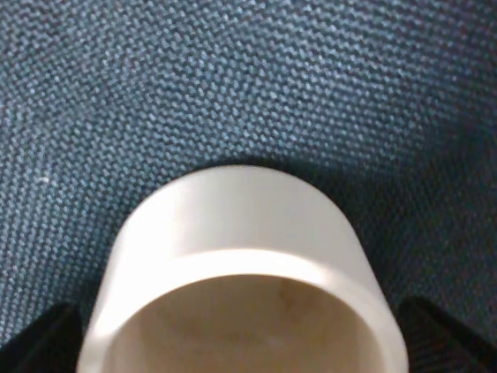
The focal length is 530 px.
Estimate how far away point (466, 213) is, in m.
0.117
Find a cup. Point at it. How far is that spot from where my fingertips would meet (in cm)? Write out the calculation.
Where the fingertips would meet: at (234, 338), depth ≈ 12.4 cm
Cup: at (241, 306), depth ≈ 12.3 cm
Forward = object depth - fingertip depth = 12.3 - 12.4 = -0.1 cm
Right of the fingertips ≈ 0.2 cm
Down from the fingertips ≈ -0.7 cm
Total distance = sqrt(forward^2 + right^2 + down^2) = sqrt((-0.1)^2 + 0.2^2 + (-0.7)^2) = 0.7 cm
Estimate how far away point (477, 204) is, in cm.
11.6
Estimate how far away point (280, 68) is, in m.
0.103
